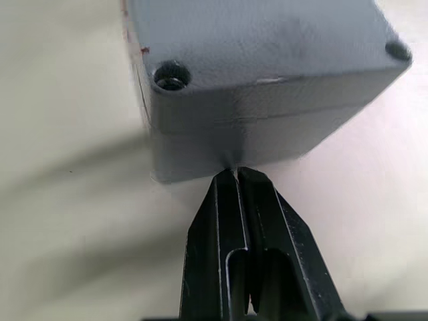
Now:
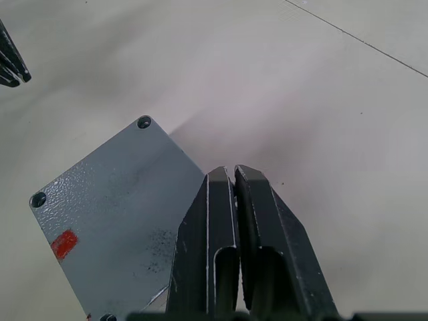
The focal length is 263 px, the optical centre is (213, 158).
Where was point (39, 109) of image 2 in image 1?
out of view
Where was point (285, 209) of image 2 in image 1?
on the gripper
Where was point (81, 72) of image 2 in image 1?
out of view
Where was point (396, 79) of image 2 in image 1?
out of view
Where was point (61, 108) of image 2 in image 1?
out of view
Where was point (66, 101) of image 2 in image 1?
out of view
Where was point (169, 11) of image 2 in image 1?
out of view
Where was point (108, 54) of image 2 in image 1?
out of view
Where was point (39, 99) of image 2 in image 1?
out of view
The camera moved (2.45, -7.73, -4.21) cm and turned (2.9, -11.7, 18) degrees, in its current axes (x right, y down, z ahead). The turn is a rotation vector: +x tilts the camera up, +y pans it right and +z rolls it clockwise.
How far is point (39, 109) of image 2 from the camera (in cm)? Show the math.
In image 1: out of view, so can't triangulate
Depth by eye ≈ 22.1 cm
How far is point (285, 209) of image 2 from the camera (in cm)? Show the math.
In image 1: it moves with the camera, so can't triangulate
Depth by eye ≈ 7.1 cm
